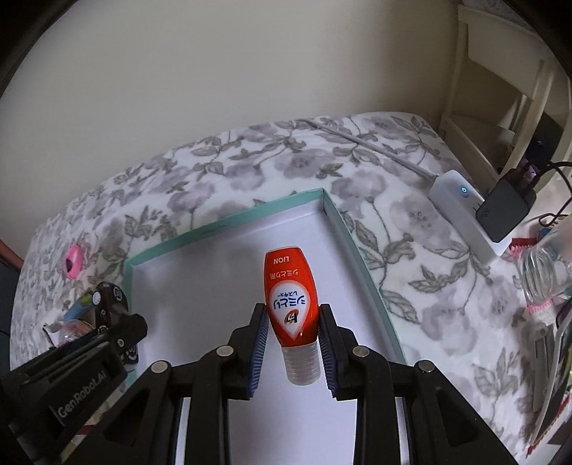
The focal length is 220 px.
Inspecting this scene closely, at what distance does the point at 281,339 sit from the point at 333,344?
0.116 ft

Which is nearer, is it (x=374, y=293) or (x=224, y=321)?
(x=374, y=293)

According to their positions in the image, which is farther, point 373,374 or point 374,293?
point 374,293

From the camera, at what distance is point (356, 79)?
0.285 meters

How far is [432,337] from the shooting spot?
0.154 m

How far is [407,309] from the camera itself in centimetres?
17.0

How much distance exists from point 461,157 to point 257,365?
470 millimetres

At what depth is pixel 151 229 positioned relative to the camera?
251mm

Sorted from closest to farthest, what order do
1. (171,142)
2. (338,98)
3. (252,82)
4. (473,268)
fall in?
1. (473,268)
2. (252,82)
3. (338,98)
4. (171,142)

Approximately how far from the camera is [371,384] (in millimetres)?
57

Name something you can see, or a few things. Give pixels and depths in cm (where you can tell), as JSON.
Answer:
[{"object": "small orange bottle", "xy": [291, 297], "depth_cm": 10.8}, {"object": "car", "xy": [107, 300], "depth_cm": 11.5}, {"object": "box", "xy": [228, 221], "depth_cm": 20.5}, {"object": "clear bottle", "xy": [546, 272]}, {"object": "black adapter", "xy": [505, 211]}, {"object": "white power strip", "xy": [461, 211], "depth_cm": 18.1}]

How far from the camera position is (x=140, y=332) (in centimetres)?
12.3

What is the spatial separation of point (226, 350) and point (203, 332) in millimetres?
123

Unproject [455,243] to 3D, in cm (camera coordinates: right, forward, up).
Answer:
(18.0, 19.0, 1.0)

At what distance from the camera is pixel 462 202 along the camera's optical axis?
0.181 meters

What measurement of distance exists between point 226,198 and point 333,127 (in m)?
0.201

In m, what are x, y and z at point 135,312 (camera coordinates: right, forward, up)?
(-0.164, 0.186, -0.064)

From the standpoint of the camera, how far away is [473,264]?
17.6 cm
